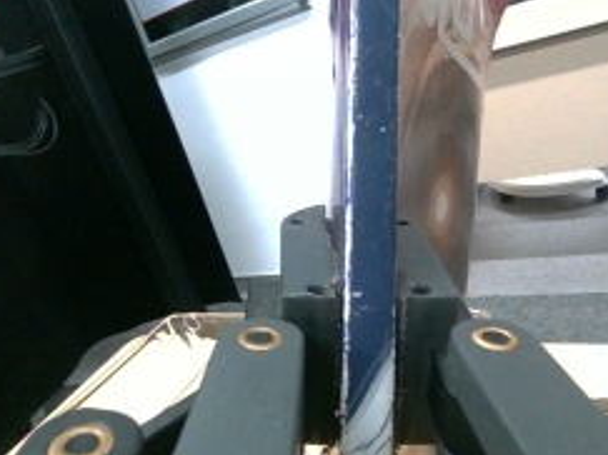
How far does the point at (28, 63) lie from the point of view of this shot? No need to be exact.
5ft
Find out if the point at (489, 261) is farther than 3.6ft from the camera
yes
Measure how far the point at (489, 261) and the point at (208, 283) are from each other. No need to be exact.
3ft
